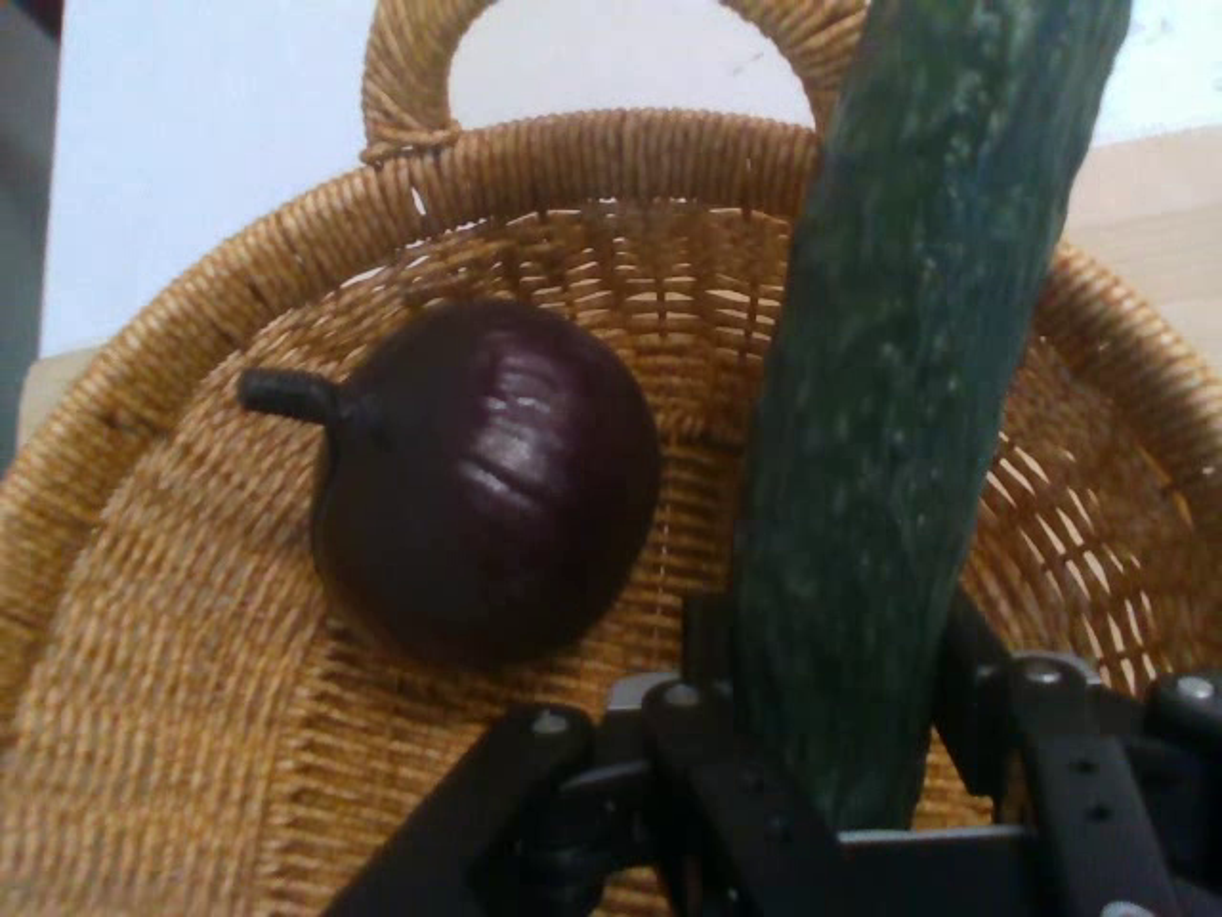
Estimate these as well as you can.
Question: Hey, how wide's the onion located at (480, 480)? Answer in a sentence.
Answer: That'd be about 7.4 centimeters.

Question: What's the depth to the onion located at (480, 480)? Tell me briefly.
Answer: Estimated at 21.9 centimeters.

